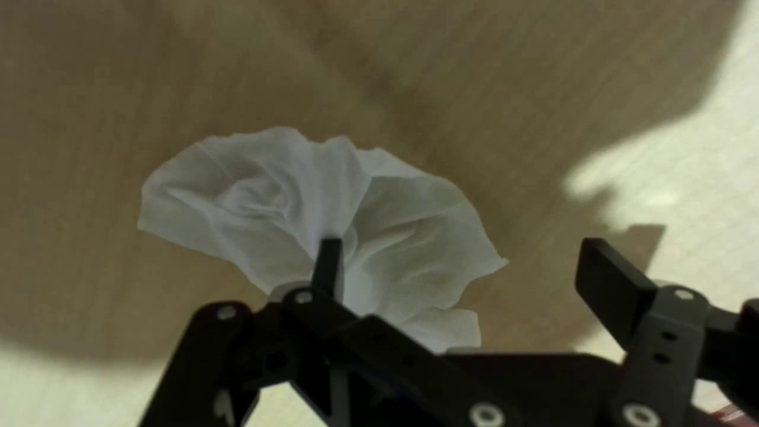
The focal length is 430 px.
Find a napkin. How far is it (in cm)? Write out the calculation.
Position in the image: (385, 231)
Endpoints: (157, 168), (483, 276)
Apparent size = sqrt((483 - 157)^2 + (276 - 168)^2) = 343 px
Real size: about 13.8 cm
Distance from the camera = focal length * real size / apparent size = 430 * 13.8 / 343 = 17.3 cm
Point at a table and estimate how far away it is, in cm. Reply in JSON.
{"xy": [705, 177], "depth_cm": 16.0}
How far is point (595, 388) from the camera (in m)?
0.09
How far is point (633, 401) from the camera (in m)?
0.07
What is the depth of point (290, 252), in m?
0.18
